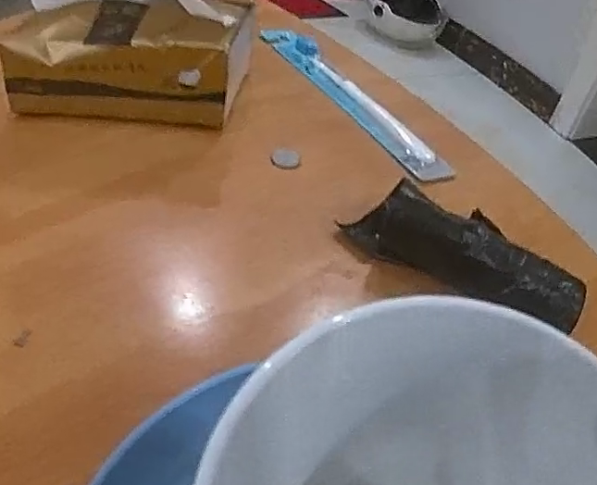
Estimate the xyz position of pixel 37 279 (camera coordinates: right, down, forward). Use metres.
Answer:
(-0.132, 0.013, 0.268)

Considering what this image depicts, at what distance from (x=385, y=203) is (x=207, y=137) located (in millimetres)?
127

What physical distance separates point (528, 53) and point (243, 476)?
66.77 inches

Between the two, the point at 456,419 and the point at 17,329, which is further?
the point at 17,329

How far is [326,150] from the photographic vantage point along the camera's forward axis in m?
0.380

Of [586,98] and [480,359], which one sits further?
[586,98]

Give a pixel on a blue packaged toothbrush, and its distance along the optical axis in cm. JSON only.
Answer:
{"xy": [362, 100], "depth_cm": 42.6}

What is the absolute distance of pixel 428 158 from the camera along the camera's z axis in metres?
0.384

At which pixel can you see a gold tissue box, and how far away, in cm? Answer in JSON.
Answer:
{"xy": [126, 63], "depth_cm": 33.9}

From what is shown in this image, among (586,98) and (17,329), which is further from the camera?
(586,98)

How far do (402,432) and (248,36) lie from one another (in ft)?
1.113

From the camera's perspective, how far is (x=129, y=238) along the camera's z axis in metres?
0.296

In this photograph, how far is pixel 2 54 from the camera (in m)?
0.333

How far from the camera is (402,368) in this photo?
133 millimetres

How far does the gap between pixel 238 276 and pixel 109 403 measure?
0.094 m

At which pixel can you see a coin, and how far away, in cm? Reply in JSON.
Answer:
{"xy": [285, 157], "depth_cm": 36.6}

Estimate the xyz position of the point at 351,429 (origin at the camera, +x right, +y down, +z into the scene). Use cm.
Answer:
(1.3, 4.6, 13.4)

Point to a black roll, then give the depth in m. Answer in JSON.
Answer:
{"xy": [464, 248], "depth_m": 0.283}

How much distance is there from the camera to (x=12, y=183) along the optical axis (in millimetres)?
319

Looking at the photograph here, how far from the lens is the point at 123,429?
217 mm

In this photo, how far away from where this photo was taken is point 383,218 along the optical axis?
0.971 feet
